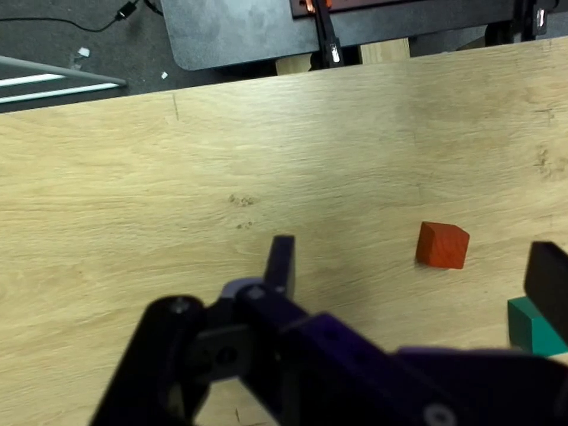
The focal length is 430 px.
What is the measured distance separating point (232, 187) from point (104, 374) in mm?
248

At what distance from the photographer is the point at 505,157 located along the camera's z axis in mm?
456

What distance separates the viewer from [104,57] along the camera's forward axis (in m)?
1.206

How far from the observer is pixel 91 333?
0.477m

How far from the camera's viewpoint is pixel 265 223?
0.460 metres

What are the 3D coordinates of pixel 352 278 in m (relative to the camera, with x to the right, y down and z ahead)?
(0.077, 0.073, 0.479)

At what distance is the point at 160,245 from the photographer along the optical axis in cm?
46.0

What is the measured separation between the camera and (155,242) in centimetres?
45.9

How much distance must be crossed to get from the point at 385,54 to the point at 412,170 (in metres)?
0.161

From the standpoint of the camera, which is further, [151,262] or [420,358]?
[151,262]

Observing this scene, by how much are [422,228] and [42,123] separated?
393 mm

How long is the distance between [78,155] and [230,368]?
1.245 feet

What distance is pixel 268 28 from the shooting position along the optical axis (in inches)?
19.26

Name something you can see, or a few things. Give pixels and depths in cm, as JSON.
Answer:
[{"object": "green cube", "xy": [533, 328], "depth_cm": 45.6}, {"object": "red cube", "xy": [444, 245], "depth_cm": 44.5}]

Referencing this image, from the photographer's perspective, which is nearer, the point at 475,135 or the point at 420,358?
the point at 420,358

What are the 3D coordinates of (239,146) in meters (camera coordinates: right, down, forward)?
(-0.043, -0.067, 0.440)

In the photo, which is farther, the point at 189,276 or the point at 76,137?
the point at 189,276

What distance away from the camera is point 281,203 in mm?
456
